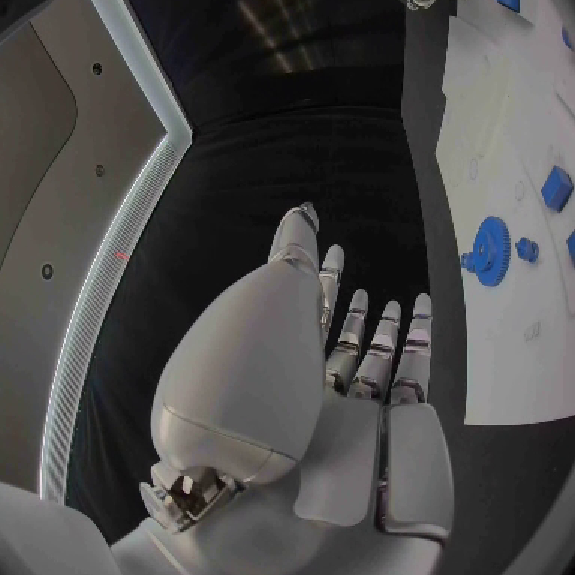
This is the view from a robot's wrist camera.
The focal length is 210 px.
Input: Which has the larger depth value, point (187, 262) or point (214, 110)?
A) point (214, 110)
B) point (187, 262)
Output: A
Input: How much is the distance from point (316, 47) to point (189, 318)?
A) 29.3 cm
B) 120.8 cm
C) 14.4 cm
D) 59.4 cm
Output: B
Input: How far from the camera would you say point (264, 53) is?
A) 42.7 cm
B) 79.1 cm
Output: B
